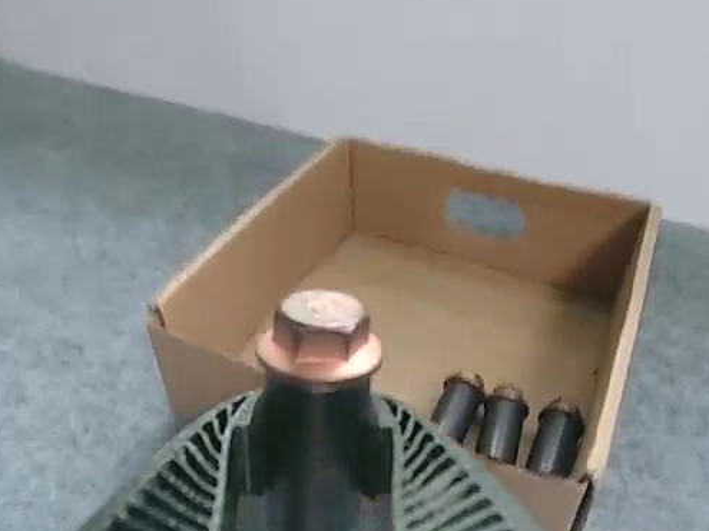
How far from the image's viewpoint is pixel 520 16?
43.6 cm

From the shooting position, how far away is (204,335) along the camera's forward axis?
1.009 ft

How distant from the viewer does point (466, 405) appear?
29.2cm

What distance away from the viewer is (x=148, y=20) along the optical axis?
57.6 centimetres

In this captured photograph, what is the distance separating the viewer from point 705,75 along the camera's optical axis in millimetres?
404

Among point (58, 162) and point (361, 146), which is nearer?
point (361, 146)

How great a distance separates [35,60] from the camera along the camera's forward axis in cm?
66.4

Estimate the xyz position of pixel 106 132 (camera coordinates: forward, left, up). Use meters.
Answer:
(0.587, 0.217, 0.116)

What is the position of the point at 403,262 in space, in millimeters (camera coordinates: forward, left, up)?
(421, -32, 2)

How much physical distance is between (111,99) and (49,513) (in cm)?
47.0

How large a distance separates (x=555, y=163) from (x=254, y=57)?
261 mm

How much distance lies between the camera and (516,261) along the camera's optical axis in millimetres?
400

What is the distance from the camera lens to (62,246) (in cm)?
44.2

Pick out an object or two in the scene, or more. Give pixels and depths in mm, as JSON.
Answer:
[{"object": "black sleeve", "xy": [308, 488], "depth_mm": 113}, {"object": "copper bolt", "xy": [321, 337], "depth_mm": 105}]

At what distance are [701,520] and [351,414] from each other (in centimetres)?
23.9

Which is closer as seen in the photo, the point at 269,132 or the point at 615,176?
the point at 615,176

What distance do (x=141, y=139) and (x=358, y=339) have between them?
0.52m

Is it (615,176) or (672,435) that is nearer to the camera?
(672,435)
